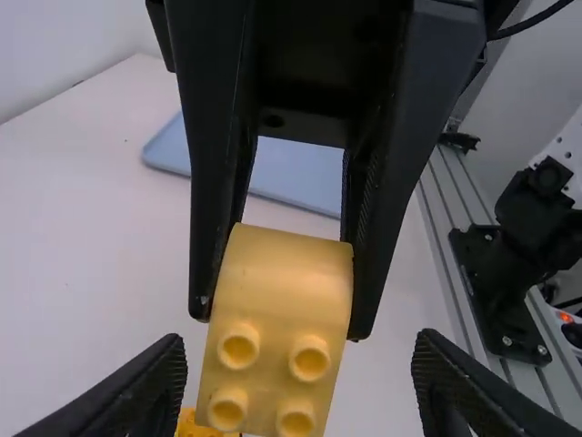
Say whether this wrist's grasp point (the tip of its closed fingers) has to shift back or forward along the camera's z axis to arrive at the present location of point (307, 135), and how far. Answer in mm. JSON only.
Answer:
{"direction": "forward", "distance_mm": 40}

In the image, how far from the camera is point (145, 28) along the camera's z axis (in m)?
0.857

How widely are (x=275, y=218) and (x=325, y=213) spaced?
0.081m

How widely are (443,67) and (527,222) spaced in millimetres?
363

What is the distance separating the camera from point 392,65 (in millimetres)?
82

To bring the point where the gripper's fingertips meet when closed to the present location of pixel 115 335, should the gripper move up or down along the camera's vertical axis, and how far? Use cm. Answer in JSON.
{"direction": "down", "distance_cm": 7.0}

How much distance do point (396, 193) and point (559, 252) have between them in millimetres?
375

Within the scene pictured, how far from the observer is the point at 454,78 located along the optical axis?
7.8 centimetres

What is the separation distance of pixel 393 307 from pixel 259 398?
38.7 cm

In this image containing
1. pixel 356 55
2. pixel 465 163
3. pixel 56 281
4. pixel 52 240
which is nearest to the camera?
pixel 356 55

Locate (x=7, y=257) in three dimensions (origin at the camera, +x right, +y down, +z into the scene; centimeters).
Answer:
(-29.4, 3.6, 35.5)

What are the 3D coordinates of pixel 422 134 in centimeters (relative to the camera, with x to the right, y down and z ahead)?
(2.7, -1.9, 7.9)

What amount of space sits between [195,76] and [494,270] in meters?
0.463

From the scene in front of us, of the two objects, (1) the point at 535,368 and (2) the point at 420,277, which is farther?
(2) the point at 420,277

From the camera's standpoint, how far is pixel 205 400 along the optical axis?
7.9cm

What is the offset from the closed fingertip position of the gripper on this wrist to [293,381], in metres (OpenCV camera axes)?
(-0.002, 0.001, -0.016)

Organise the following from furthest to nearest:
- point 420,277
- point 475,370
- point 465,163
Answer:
1. point 465,163
2. point 420,277
3. point 475,370

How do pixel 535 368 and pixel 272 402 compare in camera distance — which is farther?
pixel 535 368

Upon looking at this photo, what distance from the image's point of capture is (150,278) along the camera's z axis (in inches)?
14.99

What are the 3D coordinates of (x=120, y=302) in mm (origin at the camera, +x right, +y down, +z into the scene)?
(-177, 80, 350)

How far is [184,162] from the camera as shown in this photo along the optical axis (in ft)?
1.803

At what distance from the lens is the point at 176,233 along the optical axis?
0.440m

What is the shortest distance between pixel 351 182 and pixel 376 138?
0.036 meters

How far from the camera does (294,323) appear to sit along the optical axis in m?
0.078

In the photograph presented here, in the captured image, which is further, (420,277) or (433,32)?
(420,277)

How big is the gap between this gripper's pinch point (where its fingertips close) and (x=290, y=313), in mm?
22

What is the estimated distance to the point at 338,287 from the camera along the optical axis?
82mm
